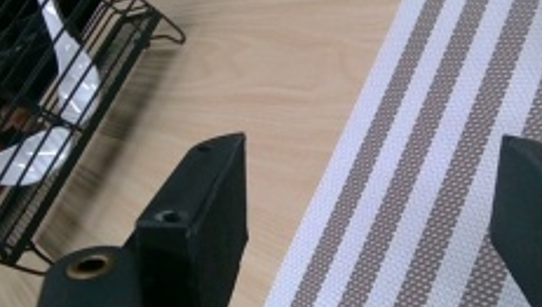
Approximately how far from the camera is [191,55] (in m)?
0.386

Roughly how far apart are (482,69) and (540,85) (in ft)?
0.087

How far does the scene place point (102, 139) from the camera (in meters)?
0.431

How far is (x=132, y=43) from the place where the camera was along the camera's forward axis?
16.58 inches

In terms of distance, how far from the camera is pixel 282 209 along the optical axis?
0.237m

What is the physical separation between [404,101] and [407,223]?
0.056 metres

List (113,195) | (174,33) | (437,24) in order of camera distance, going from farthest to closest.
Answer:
1. (174,33)
2. (113,195)
3. (437,24)

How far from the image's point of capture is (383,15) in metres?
0.248

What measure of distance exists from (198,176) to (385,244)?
0.120 metres

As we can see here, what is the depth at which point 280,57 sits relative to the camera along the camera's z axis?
11.70 inches

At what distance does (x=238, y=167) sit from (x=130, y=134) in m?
0.315

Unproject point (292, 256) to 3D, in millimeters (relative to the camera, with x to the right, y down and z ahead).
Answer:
(10, 44, 220)

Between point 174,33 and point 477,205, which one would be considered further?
point 174,33

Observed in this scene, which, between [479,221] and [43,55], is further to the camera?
[43,55]

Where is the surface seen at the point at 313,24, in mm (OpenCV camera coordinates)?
(25, -74, 289)

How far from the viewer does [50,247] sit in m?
0.401

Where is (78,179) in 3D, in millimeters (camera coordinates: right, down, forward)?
(-153, 20, 428)

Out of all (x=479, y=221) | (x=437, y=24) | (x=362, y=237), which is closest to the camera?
(x=479, y=221)

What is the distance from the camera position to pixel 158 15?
1.258 feet

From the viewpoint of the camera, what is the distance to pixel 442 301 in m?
0.163

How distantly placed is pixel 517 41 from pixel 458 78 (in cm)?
2.6

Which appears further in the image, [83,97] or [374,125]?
[83,97]

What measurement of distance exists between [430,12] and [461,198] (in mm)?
96
